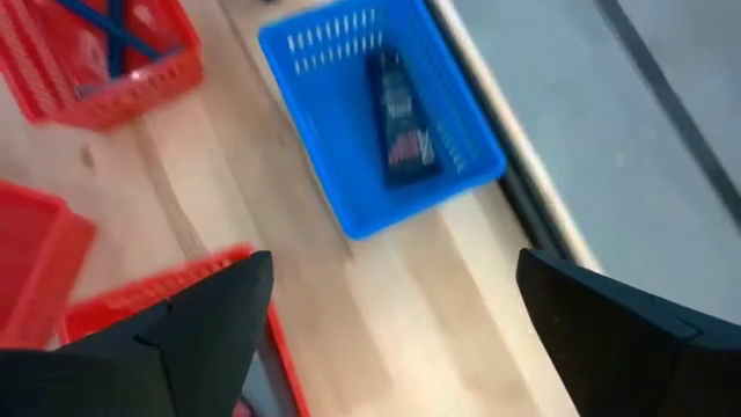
<question>What is the two-direction offset between the gripper axis and the blue basket seen at (317, 44)? Use inches.</question>
<answer>1.9 inches left and 2.8 inches up.</answer>
<question>Find the left/right offset of the red basket seen at (37, 264) relative to the tips of the gripper. Use inches.</question>
<answer>7.9 inches left.</answer>
<question>Say the depth of the blue basket seen at (317, 44). Use inches.</question>
<answer>10.6 inches.</answer>
